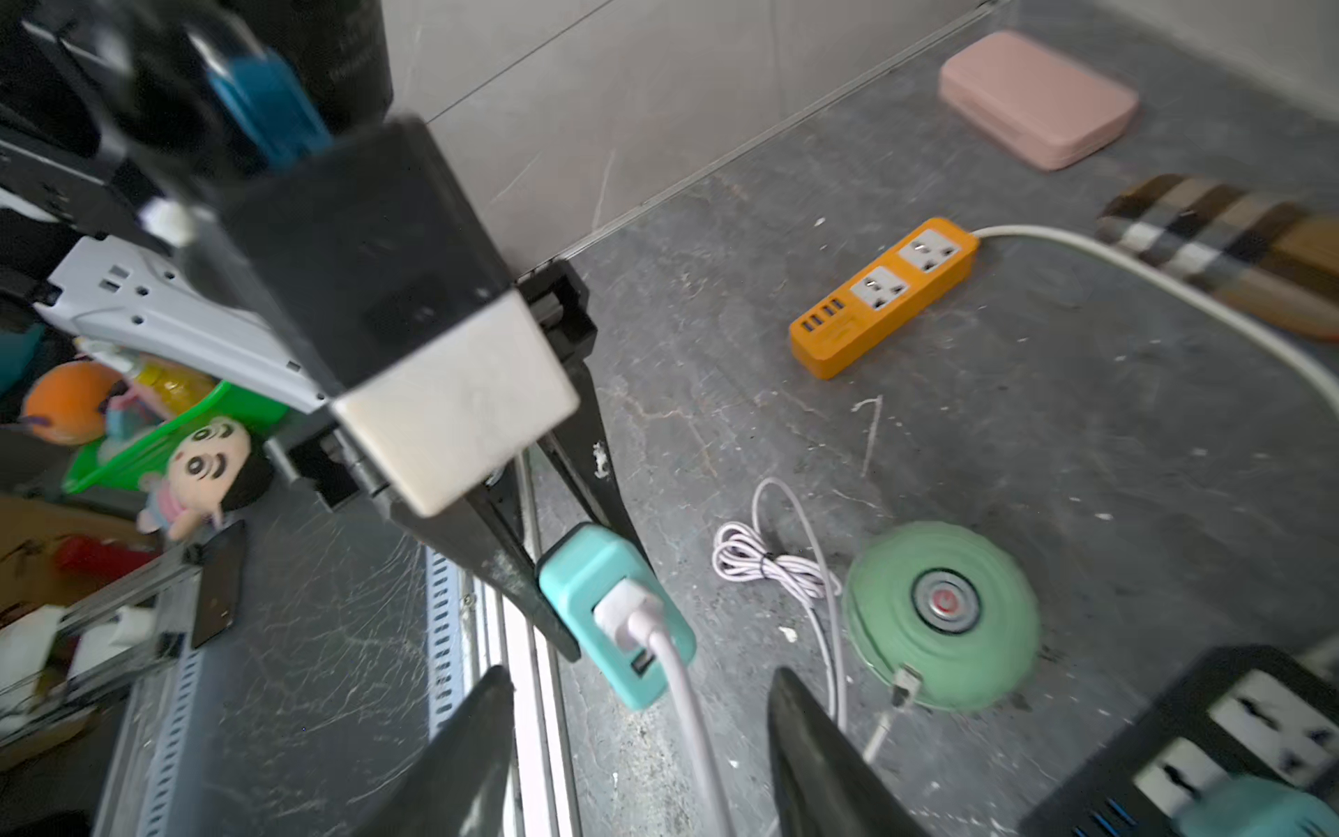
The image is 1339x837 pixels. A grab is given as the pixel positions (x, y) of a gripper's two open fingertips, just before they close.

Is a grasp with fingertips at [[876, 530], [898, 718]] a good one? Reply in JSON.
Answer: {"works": true}

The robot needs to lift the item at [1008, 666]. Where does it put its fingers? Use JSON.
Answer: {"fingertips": [[871, 538], [1022, 691]]}

